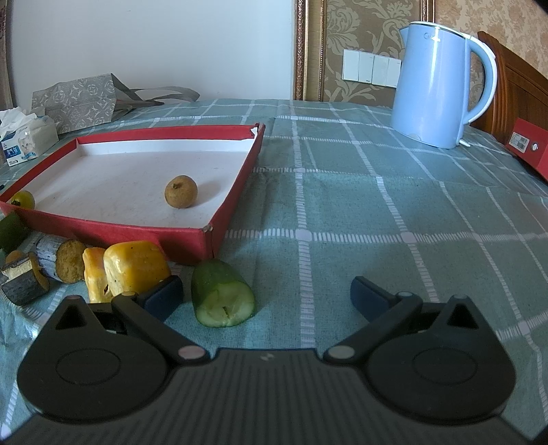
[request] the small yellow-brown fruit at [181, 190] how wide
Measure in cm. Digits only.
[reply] 3.0
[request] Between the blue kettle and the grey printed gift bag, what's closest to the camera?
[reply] blue kettle
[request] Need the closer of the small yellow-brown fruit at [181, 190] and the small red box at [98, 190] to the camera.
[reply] small yellow-brown fruit
